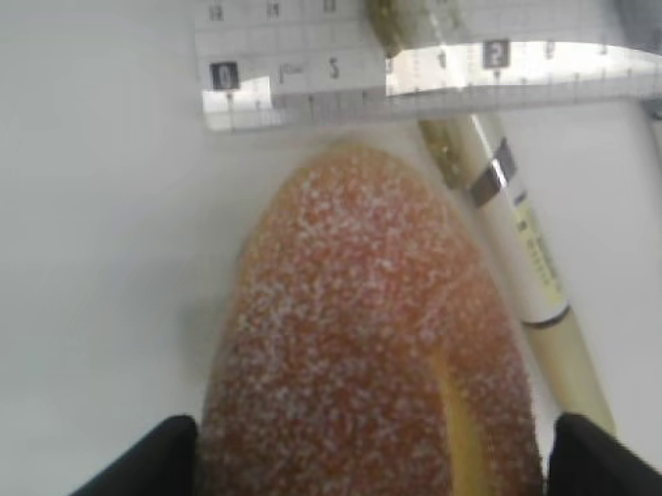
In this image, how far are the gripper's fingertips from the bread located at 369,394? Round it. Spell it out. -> three centimetres
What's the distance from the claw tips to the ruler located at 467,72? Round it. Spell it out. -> eight centimetres
